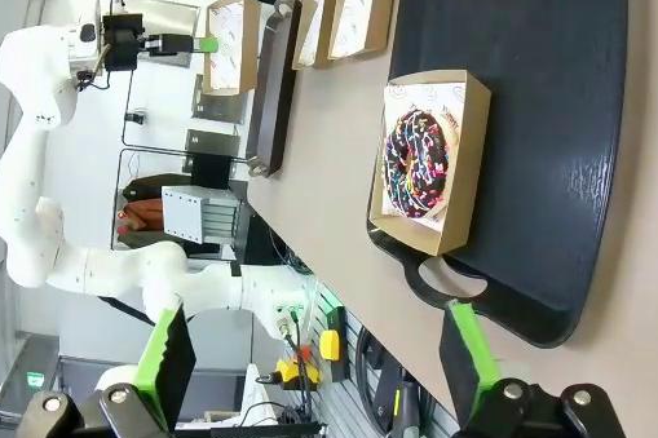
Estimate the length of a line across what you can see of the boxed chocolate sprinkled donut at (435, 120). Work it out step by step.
Actual size: about 15.1 cm
Opposite edges: (417, 249), (440, 71)
Size in pixels = sqrt((440 - 417)^2 + (249 - 71)^2) = 179 px
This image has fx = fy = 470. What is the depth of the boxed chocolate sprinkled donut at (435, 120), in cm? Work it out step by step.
Depth = focal length * actual size / size in pixels = 470 * 15.1 / 179 = 39.6 cm
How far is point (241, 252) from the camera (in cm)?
197.8
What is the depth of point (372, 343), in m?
0.781
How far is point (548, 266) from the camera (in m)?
0.279
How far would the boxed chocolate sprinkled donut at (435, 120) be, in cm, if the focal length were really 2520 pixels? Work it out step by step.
Depth = focal length * actual size / size in pixels = 2520 * 15.1 / 179 = 212.6 cm
